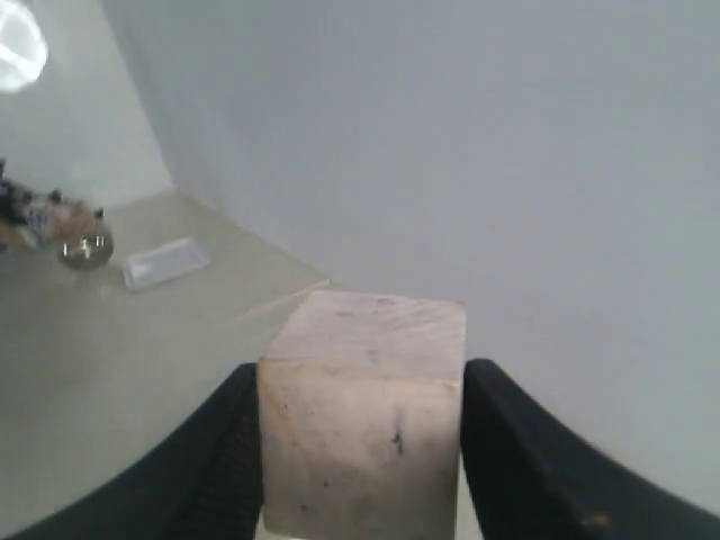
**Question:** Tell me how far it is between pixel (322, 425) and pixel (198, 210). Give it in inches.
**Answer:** My estimate is 59.2 in.

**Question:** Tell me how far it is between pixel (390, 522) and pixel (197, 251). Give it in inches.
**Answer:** My estimate is 46.0 in.

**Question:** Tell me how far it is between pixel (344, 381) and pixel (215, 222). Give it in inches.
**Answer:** My estimate is 54.4 in.

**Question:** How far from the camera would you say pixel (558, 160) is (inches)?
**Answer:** Roughly 17.9 in.

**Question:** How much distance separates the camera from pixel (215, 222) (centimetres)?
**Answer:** 142.7 cm, roughly.

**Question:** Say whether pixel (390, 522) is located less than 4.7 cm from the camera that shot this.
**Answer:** No

